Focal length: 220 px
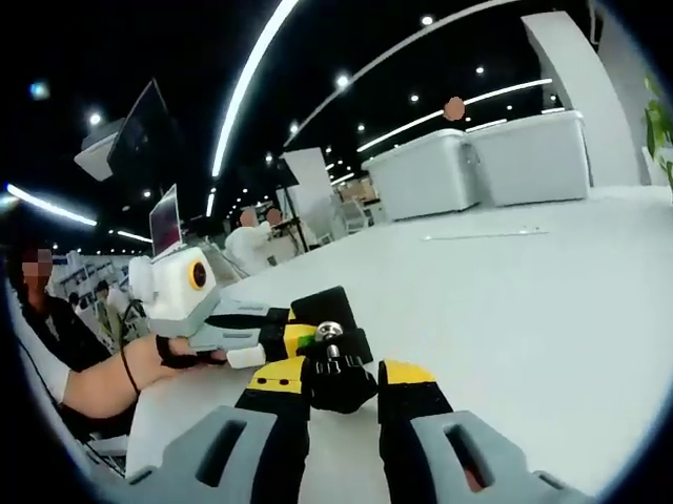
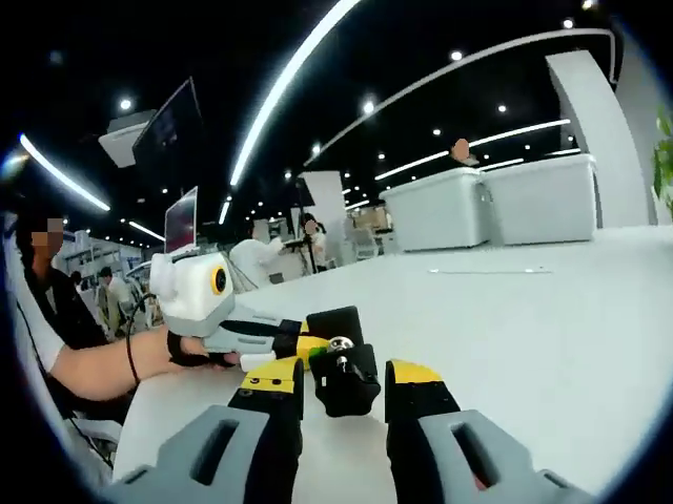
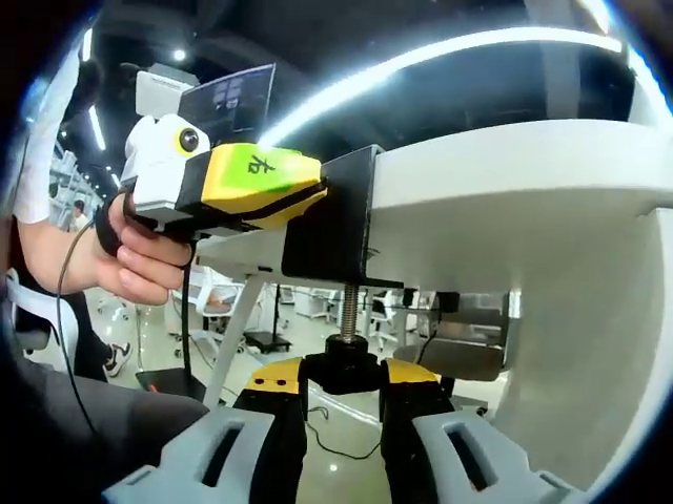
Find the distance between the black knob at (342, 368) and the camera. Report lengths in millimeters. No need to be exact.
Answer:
92
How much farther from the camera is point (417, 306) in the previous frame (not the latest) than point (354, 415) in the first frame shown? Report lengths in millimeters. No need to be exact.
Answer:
196
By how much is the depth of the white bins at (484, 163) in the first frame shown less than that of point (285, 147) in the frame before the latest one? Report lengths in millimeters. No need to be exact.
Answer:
3074
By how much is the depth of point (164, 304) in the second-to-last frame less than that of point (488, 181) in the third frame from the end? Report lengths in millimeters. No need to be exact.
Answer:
422
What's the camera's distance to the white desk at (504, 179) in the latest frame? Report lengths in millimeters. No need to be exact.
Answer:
48
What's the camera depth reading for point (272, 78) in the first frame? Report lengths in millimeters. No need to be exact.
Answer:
2149
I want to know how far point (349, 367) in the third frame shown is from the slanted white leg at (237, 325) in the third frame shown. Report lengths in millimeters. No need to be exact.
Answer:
731
